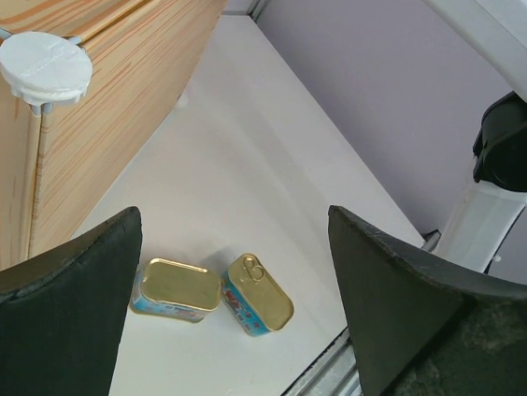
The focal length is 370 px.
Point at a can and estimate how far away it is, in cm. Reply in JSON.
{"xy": [262, 307], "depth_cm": 45.5}
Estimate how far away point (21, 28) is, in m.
0.163
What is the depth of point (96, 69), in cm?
20.8
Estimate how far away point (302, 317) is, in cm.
53.2
